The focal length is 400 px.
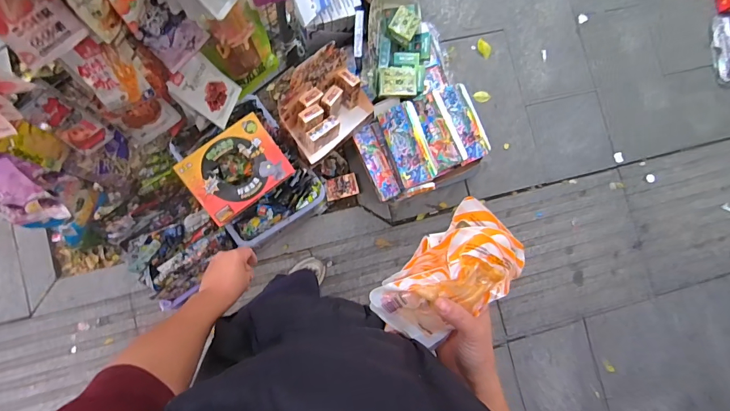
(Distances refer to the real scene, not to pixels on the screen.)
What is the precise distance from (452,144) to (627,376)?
1.15 m

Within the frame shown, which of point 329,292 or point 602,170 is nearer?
point 329,292

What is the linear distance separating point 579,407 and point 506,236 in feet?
4.75

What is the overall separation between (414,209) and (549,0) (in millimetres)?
1026

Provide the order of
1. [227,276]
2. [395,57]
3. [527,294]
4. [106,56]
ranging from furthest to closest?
[527,294] → [395,57] → [106,56] → [227,276]

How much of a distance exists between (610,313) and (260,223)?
1352mm

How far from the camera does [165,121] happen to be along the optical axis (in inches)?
41.23

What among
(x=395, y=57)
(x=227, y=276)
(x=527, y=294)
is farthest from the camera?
(x=527, y=294)

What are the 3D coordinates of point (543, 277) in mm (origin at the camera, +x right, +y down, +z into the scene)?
(672, 276, 1525)

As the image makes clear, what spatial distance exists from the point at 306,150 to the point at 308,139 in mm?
33

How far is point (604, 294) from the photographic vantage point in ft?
5.05

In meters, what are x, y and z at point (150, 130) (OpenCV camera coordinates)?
(-0.559, -0.194, 1.033)

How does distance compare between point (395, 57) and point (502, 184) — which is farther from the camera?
point (502, 184)

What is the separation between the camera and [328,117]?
4.103 feet

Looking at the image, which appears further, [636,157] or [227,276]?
[636,157]

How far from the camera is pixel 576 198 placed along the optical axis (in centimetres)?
156.5

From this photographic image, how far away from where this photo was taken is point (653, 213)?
167.0 centimetres

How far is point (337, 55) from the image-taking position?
1226 mm

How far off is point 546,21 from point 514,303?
1120 millimetres

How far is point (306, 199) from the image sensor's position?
1.22m

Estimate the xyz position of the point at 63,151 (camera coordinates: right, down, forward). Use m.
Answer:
(-0.649, -0.116, 0.845)

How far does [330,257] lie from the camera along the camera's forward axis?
140.7 centimetres

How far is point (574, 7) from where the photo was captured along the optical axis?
1668mm
